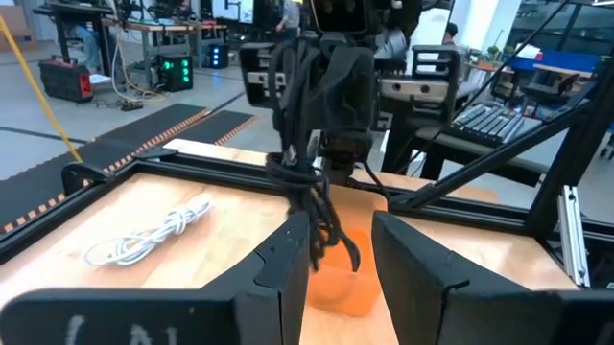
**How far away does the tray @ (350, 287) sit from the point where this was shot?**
318 millimeters.

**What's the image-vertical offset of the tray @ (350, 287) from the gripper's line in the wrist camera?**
161 millimeters down.

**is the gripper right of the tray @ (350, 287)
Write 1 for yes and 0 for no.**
0

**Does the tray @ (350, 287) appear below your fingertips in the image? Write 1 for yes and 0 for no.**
1.

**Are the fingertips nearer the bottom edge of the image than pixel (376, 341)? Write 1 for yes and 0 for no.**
0.

